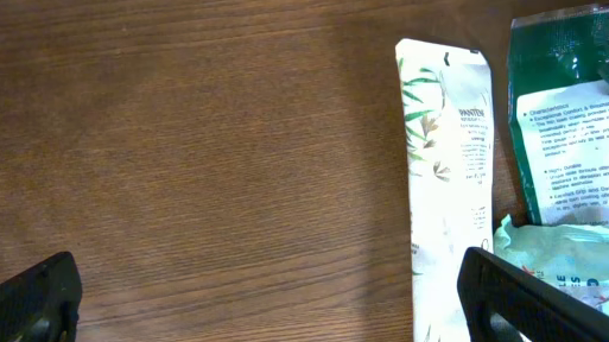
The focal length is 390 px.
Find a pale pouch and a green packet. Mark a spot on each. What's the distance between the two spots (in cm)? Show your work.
Pale pouch: at (443, 70), depth ~ 20.3 cm
Green packet: at (581, 46), depth ~ 22.2 cm
Gap across the image ~ 9.1 cm
Depth gap = 22.2 - 20.3 = 1.9 cm
Straight-line distance = sqrt(gap across the image**2 + depth gap**2) = sqrt(9.1**2 + 1.9**2) = 9.3 cm
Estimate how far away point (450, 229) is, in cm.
20.0
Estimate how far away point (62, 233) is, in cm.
23.8
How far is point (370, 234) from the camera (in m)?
0.23
